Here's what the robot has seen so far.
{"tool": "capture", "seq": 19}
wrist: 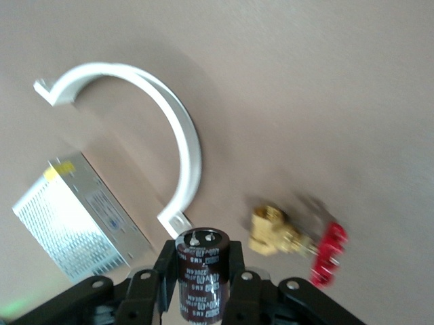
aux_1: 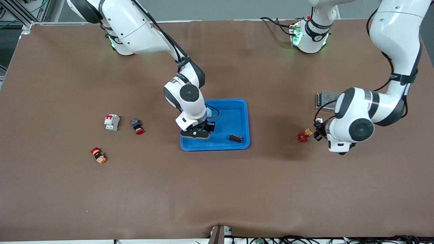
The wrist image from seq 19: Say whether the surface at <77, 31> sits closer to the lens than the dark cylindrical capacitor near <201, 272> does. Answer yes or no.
no

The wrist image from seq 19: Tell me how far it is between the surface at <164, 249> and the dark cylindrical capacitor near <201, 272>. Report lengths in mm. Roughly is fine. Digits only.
27

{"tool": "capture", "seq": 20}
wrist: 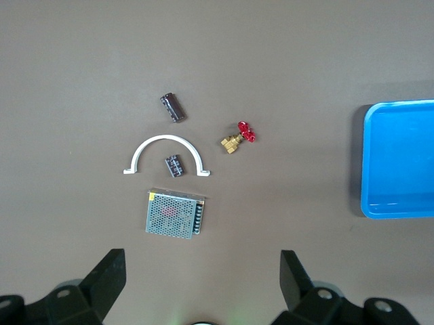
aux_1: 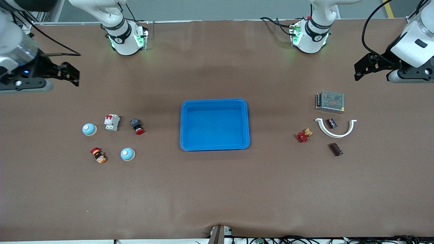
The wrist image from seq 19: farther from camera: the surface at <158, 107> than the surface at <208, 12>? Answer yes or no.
yes

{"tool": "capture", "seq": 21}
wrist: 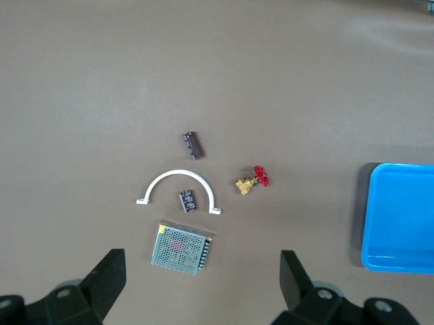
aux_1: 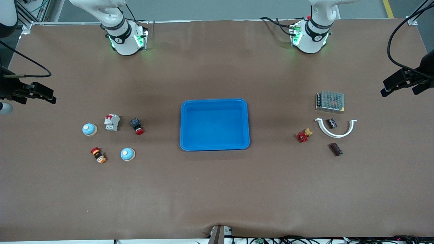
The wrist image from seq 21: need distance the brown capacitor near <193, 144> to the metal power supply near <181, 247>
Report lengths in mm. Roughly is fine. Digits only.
242

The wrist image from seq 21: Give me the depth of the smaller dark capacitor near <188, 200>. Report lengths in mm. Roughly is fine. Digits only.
616

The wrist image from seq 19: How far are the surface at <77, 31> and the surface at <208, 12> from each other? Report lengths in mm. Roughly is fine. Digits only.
130

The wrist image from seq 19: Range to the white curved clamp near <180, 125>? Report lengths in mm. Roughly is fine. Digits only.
212

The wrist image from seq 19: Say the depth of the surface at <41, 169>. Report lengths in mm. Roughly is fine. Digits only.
315

